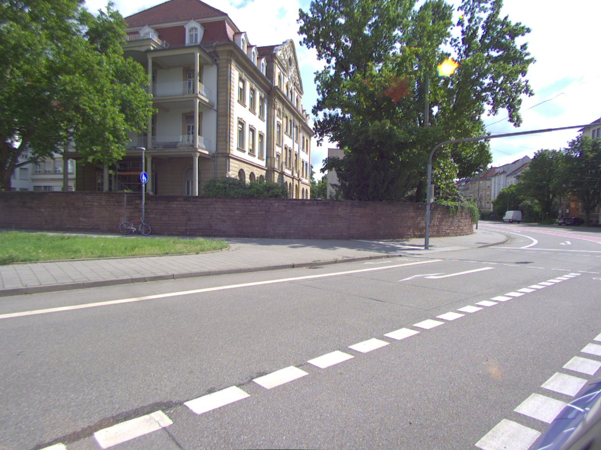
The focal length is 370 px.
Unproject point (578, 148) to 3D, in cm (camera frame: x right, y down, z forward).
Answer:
(4930, -1315, 6906)

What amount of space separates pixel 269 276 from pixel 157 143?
1056 inches

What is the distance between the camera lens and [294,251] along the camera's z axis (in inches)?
582

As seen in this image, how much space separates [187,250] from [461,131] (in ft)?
62.8

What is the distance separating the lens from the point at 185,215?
67.3 feet

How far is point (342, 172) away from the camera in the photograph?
2431 centimetres

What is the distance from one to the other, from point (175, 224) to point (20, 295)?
547 inches

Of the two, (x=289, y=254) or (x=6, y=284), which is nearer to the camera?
(x=6, y=284)

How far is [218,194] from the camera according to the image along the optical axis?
22.0m

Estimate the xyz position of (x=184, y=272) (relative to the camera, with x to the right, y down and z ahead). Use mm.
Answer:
(-2921, 1152, 9256)

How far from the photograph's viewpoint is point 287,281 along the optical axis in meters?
8.80

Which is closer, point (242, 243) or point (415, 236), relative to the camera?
point (242, 243)

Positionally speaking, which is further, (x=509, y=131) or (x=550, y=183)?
(x=550, y=183)

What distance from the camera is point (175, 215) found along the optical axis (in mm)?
20443

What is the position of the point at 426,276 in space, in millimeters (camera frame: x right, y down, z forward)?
(3332, 1308, 10129)

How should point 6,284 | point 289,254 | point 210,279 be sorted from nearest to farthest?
point 6,284, point 210,279, point 289,254

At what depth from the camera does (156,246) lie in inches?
523

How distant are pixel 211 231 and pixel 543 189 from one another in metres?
80.6

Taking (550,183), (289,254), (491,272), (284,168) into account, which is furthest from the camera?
(550,183)

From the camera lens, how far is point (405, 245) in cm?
1984

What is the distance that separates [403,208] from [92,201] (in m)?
19.0

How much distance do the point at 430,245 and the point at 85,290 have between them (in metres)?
17.1

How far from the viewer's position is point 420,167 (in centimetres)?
2312
